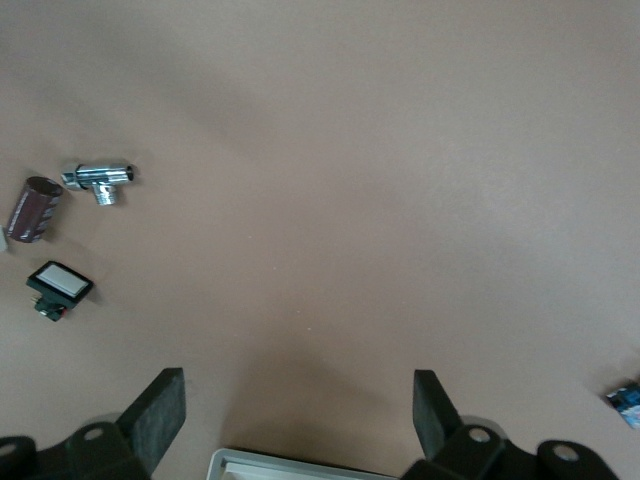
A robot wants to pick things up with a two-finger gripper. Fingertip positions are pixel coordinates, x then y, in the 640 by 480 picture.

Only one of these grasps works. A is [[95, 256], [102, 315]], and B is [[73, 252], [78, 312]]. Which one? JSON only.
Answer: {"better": "B", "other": "slips"}

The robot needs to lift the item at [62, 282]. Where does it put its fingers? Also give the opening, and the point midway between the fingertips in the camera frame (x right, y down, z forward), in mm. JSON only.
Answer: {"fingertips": [[32, 262], [88, 306]], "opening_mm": 70, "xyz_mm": [-279, 44, 409]}

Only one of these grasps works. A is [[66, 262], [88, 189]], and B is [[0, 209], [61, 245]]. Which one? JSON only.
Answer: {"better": "B", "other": "misses"}

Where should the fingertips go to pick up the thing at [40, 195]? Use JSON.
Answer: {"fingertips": [[14, 195], [64, 222]]}

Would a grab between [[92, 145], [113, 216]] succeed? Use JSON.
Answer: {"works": true}

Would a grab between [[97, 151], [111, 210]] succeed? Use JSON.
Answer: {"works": true}

